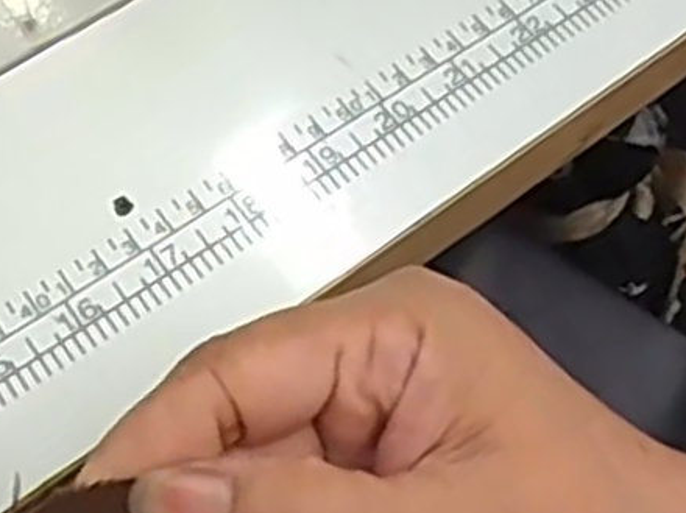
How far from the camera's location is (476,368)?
0.209 metres

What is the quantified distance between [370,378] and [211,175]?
10.7 cm

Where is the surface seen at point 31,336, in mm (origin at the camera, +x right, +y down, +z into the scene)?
(-77, 20, 277)

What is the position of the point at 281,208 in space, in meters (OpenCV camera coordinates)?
(-0.016, -0.013, 0.296)

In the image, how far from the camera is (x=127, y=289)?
0.932 feet

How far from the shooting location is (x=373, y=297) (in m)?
0.218

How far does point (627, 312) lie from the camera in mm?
484

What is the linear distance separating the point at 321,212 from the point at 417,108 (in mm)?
42

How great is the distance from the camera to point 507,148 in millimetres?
310

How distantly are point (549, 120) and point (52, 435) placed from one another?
159 mm

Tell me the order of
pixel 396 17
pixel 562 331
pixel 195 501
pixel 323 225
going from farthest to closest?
pixel 562 331
pixel 396 17
pixel 323 225
pixel 195 501

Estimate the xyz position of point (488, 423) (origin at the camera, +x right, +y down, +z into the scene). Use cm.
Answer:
(2.6, 3.0, 20.7)

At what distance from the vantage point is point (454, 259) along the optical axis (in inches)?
18.24

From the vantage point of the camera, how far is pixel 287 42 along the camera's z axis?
317 millimetres

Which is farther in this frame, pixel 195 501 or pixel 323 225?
pixel 323 225

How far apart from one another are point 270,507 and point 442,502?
0.030 meters

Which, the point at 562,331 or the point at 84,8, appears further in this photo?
the point at 562,331

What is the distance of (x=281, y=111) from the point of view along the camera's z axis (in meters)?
0.307

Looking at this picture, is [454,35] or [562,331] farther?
[562,331]

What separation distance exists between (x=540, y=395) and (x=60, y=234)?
0.138 m

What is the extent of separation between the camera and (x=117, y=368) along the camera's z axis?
277 mm

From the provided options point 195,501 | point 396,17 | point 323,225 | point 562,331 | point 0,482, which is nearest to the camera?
point 195,501
